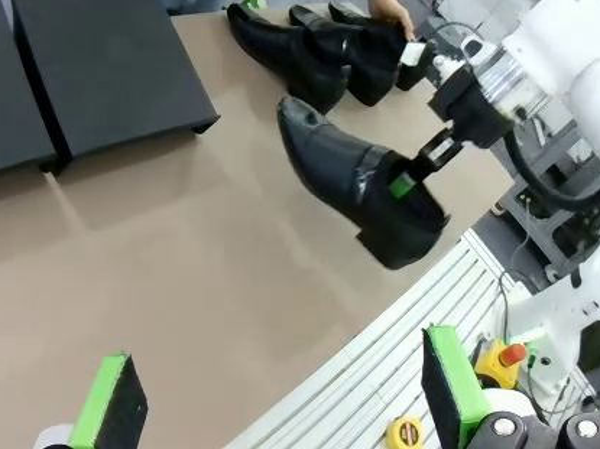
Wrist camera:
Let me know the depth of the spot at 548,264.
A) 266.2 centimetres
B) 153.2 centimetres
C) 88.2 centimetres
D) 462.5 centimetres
A
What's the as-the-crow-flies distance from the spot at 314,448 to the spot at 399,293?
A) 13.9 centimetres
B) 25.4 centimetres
B
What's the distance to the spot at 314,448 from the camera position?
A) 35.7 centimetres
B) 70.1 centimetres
B
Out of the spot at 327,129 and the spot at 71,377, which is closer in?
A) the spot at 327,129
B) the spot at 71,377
B
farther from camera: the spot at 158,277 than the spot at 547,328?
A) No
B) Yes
A
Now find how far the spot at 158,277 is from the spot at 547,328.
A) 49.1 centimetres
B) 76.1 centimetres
B
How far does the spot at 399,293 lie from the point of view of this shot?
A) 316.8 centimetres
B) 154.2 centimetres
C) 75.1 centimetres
C
